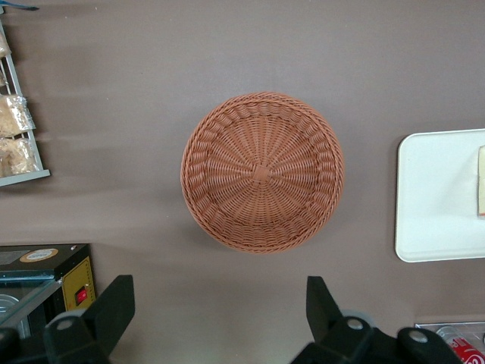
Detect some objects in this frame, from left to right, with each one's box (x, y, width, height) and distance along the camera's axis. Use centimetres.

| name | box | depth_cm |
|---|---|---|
| clear plastic food bag | [0, 95, 34, 42] | 52.1 |
| clear plastic food bag | [0, 138, 39, 37] | 53.8 |
| clear plastic food bag | [0, 151, 11, 26] | 52.7 |
| round wicker basket | [181, 93, 163, 160] | 56.7 |
| white rectangular tray | [396, 129, 89, 133] | 59.4 |
| red soda can | [436, 326, 49, 38] | 63.7 |

